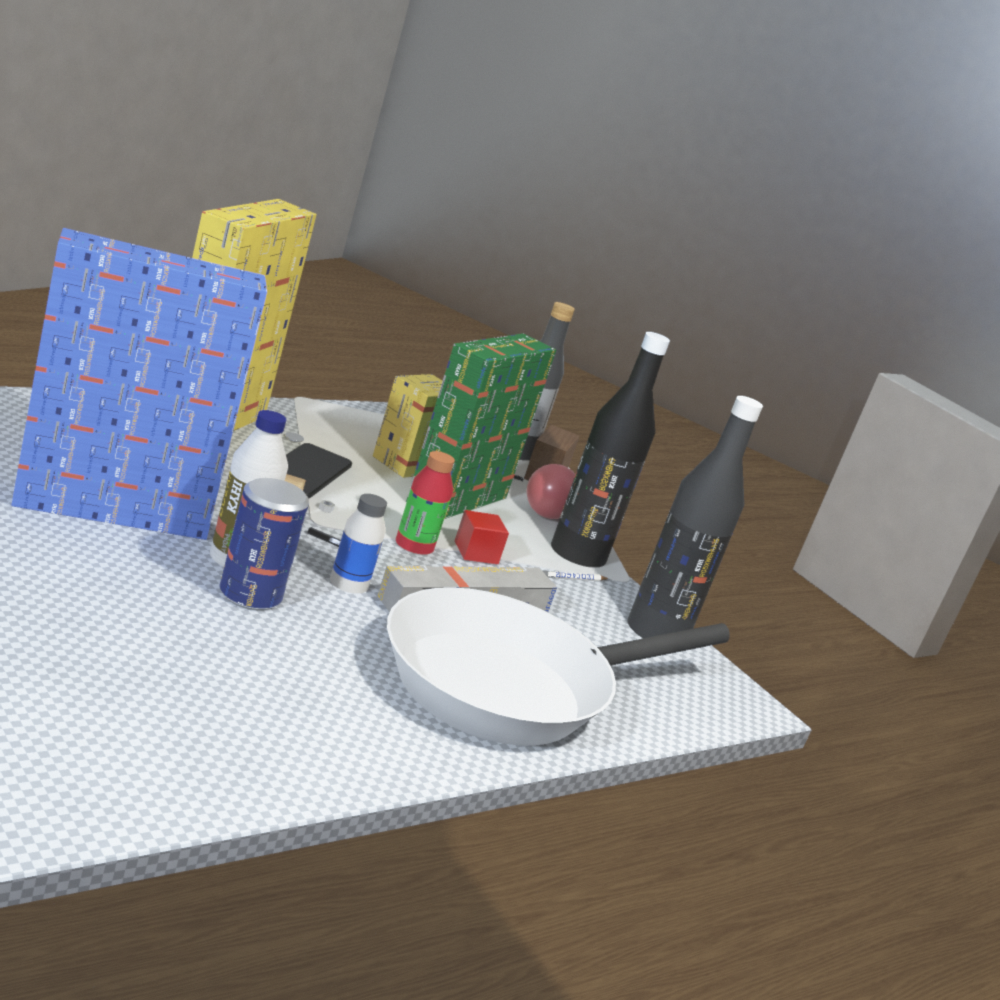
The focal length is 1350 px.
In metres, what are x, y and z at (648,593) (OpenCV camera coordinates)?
(0.172, 0.108, 1.561)

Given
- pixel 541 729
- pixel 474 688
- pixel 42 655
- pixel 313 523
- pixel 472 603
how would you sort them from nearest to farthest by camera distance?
pixel 42 655
pixel 541 729
pixel 474 688
pixel 472 603
pixel 313 523

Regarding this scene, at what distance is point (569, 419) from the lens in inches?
190.07

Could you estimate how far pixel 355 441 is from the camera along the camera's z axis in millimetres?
1843

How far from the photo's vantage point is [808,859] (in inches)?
108.70

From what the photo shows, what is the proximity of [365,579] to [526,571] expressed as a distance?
0.197 meters

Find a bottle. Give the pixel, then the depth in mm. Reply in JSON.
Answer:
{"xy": [426, 505], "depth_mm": 1564}

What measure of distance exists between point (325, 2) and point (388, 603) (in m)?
4.097

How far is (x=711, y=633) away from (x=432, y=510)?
1.150ft

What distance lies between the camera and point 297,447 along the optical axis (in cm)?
174.4

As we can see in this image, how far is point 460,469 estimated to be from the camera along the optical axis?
1673 mm

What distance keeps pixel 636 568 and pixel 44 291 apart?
2.143m

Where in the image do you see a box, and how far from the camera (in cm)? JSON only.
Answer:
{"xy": [406, 422], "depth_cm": 176.3}

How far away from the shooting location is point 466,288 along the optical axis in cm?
561.3

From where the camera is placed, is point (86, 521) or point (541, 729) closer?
point (541, 729)

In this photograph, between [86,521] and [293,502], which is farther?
[86,521]

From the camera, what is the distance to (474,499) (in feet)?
5.719

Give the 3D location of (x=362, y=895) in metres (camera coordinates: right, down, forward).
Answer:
(-0.231, 0.665, 2.261)

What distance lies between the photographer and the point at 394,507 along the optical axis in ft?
5.535
